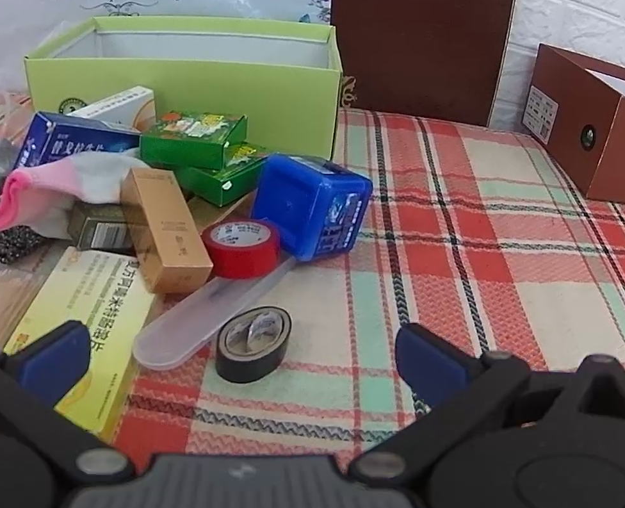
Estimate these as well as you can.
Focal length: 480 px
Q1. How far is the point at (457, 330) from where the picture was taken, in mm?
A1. 285

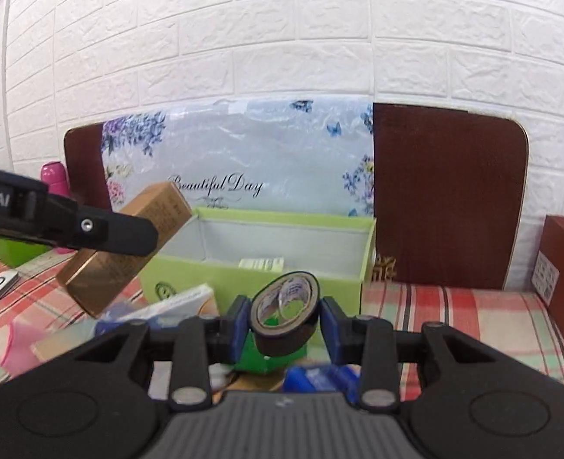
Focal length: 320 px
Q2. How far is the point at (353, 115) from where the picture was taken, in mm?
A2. 383

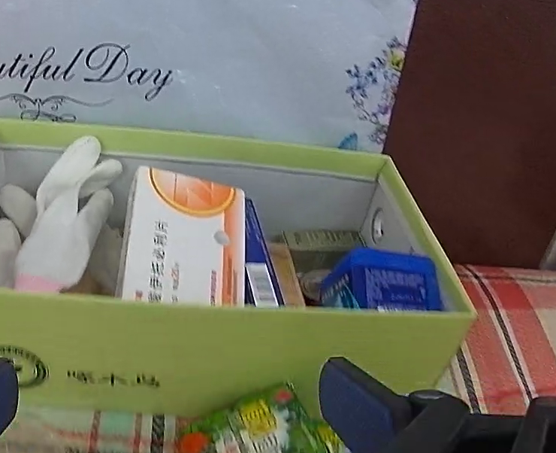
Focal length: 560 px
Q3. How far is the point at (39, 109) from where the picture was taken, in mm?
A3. 338

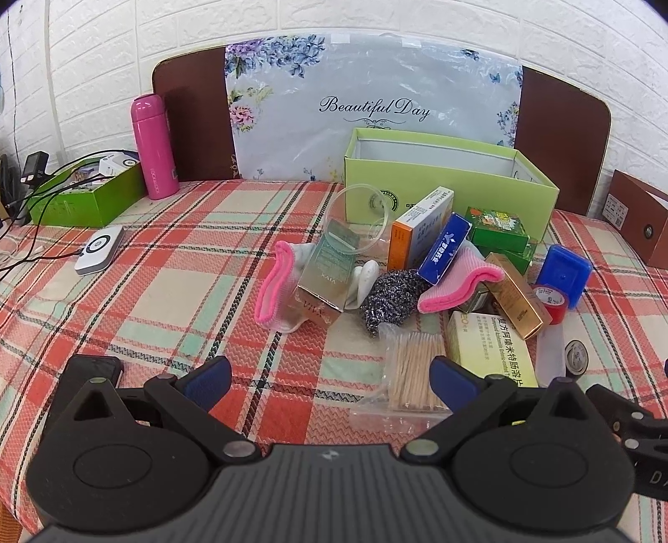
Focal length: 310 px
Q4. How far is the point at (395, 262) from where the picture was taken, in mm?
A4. 293

